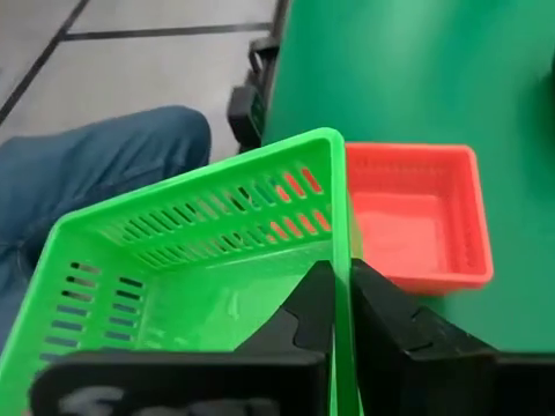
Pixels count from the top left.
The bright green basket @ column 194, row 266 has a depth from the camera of 20.4 centimeters.
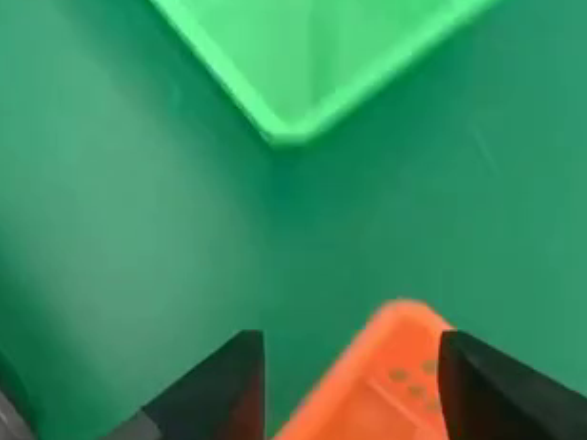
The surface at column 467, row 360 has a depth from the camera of 8.7 centimeters.
